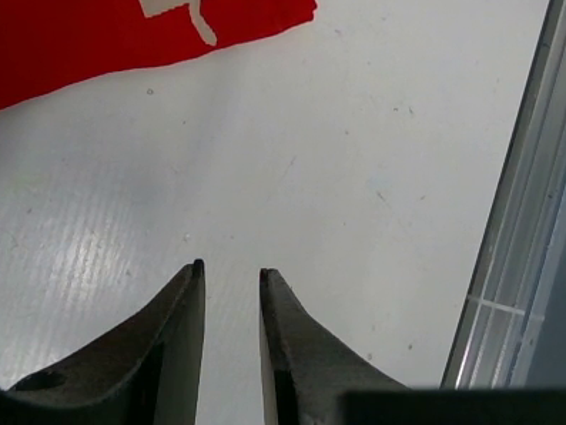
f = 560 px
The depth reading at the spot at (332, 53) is 325mm.
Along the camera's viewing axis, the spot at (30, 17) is 220mm out.
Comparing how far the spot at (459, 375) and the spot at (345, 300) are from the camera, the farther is the spot at (459, 375).
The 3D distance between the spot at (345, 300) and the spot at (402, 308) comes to 54mm.
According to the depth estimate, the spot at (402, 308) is 387mm from the camera.
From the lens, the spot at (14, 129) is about 231mm away.
